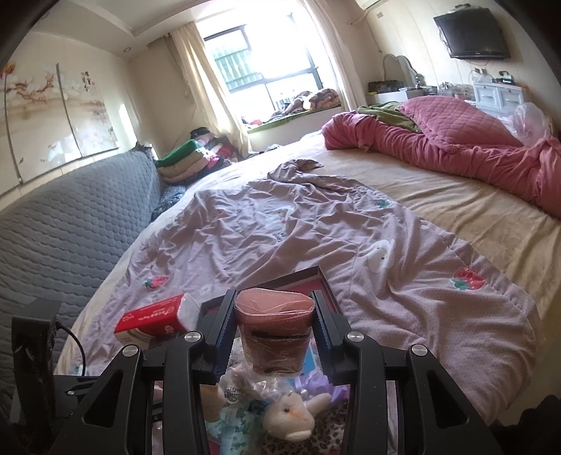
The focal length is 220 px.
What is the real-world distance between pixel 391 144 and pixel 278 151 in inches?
38.38

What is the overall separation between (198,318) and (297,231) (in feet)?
0.890

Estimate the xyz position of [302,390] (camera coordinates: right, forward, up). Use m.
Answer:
(0.027, 0.181, -0.155)

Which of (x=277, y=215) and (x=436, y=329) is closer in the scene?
(x=436, y=329)

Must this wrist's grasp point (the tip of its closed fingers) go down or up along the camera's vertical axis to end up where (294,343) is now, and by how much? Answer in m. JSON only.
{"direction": "down", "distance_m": 0.023}

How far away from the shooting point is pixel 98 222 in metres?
0.845

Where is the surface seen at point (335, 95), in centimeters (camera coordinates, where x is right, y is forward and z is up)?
(83.2, 248.8, 204.8)

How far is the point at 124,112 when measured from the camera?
162.4 centimetres

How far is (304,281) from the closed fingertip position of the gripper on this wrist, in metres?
0.240

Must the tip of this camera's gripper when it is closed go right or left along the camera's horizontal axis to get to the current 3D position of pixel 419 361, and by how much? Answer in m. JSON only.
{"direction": "right", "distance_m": 0.050}

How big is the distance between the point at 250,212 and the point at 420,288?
0.578 meters

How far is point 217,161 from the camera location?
189.1 cm

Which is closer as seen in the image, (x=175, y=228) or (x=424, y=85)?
(x=175, y=228)

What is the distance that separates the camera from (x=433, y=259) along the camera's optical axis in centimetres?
28.8

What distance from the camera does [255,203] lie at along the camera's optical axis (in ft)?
2.547

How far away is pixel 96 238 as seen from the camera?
80.4 cm

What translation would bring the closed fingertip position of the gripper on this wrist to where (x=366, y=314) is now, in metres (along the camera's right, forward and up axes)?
(0.123, 0.139, -0.066)

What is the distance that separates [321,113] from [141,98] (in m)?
2.539

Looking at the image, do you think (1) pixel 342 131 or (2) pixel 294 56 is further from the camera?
(2) pixel 294 56

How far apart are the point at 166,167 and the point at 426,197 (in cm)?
199.9

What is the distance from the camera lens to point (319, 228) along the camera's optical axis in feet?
1.633

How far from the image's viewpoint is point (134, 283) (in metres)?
0.592

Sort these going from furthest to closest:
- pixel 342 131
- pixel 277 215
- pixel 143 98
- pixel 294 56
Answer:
pixel 294 56 → pixel 143 98 → pixel 342 131 → pixel 277 215

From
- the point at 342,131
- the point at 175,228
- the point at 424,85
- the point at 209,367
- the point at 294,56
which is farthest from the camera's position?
the point at 294,56

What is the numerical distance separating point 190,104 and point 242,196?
7.645 ft

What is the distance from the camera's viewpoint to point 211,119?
91.87 inches

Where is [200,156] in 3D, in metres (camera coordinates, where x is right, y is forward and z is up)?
(-0.687, 1.763, 0.743)
